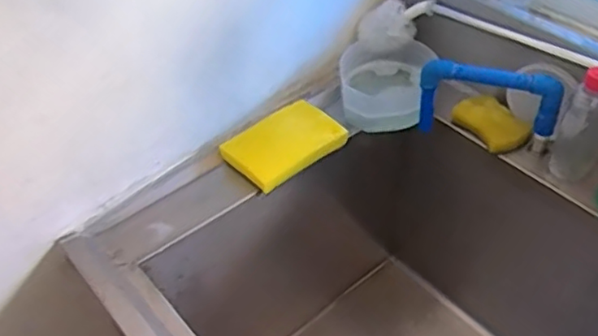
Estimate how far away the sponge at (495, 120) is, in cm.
86.7
